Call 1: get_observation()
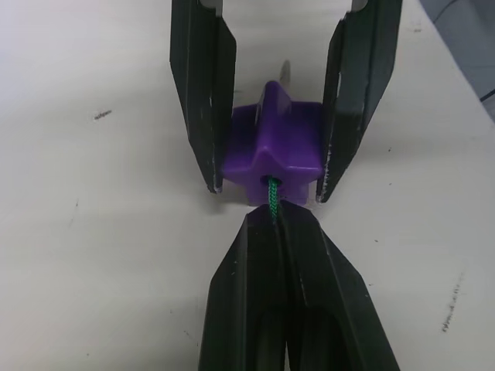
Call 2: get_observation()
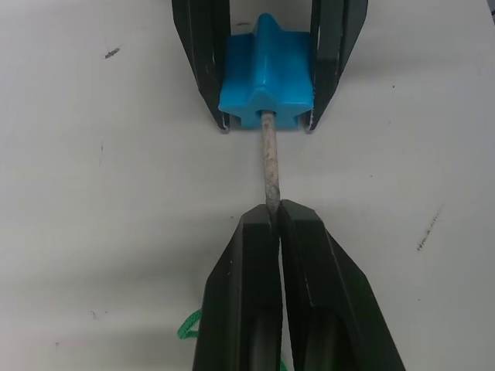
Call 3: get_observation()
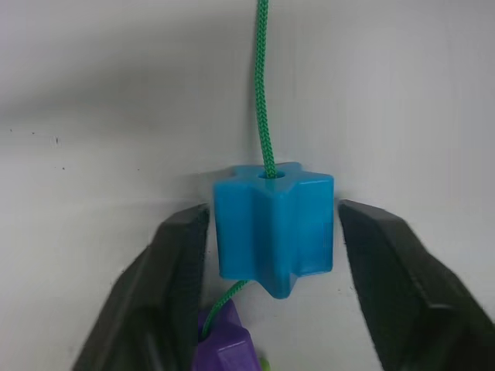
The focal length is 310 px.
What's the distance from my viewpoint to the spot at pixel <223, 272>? I'd estimate 0.092 m.
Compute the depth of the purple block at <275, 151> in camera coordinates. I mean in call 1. I'd say 0.086 m.
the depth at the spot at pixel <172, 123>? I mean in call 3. Somewhere near 0.097 m.
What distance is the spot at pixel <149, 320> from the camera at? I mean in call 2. Depth: 0.113 m.
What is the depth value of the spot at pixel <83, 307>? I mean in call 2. Around 0.118 m.
